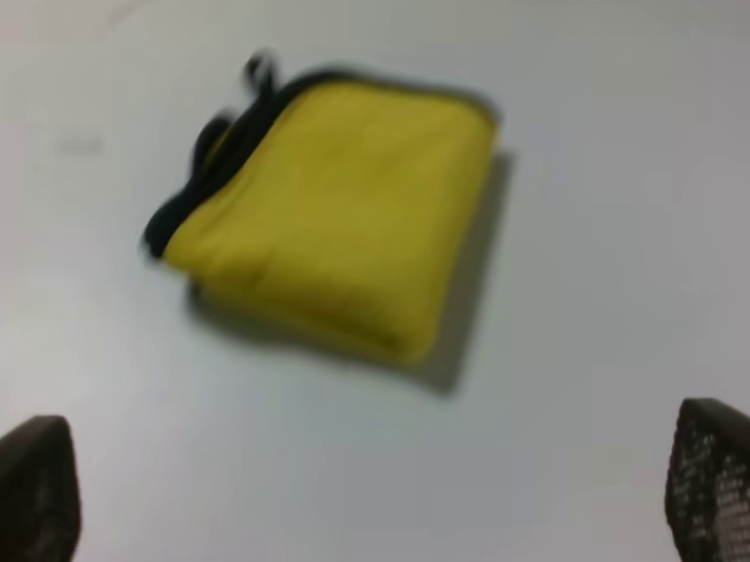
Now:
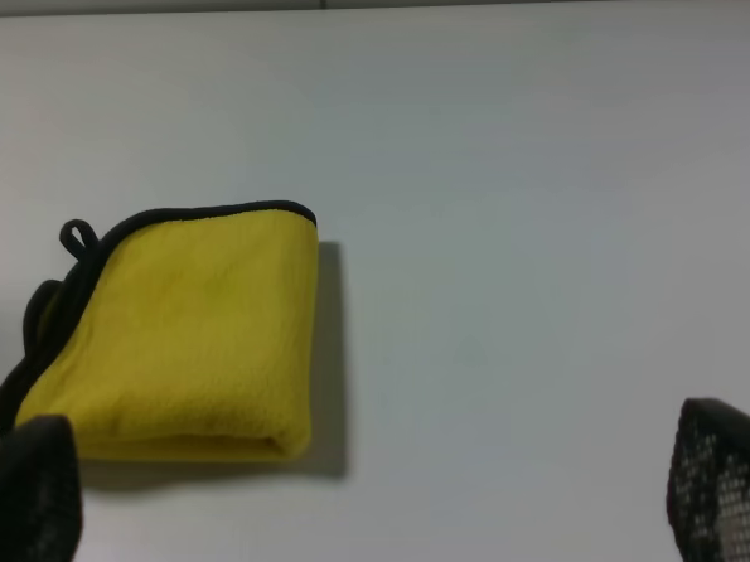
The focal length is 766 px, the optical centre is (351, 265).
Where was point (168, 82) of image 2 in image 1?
out of view
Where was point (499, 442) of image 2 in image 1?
[621, 412]
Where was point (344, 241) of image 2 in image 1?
[521, 152]
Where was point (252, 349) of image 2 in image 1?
[402, 244]
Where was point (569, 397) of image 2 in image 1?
[710, 390]
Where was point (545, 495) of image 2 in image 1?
[652, 479]
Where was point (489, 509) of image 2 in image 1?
[590, 473]
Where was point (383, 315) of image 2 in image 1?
[539, 246]
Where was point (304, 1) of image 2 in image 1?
out of view
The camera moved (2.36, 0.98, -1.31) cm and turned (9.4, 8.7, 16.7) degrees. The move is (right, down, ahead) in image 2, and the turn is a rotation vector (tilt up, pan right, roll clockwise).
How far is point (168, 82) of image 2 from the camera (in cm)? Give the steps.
Match in image 1: out of view, so can't triangulate
Depth ≈ 60.2 cm
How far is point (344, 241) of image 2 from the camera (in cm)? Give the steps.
Match in image 1: (521, 152)
Lens distortion: small
Corrected for the turn = (521, 152) rotated by (-9.4, -8.7, -16.7) degrees = (382, 252)
Disparity in x = 382 − 344 = 38 px
Pixels from centre = 382 − 351 = 31 px
Depth = (focal length × move right − pixels from centre × move ahead) / disparity = (766 × 2.36 − 31 × (-1.31)) / 38 = (1807.76 − (-40.61)) / 38 = 1848.37 / 38 = 48.6 cm
